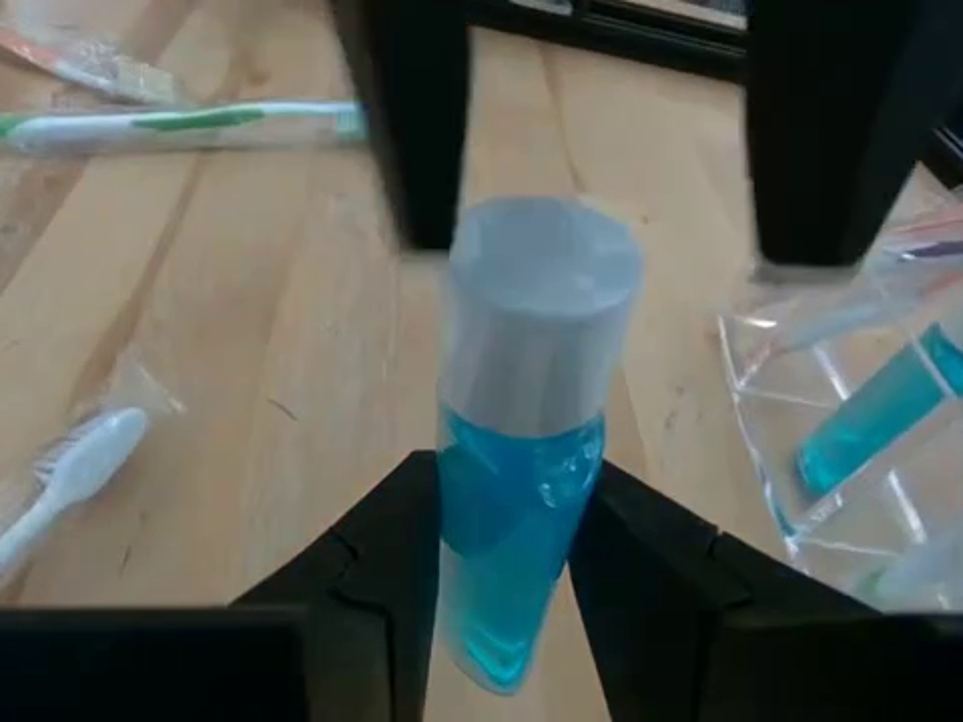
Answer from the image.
1. open gripper how much for the white cap at column 546, row 259 (centimetres)? A rough figure will do.
About 2 centimeters, judging by the image.
2. In this picture, how far from the camera is the white cap at column 546, row 259 (centimetres)? A rough figure will do.
I'd estimate 7 centimeters.
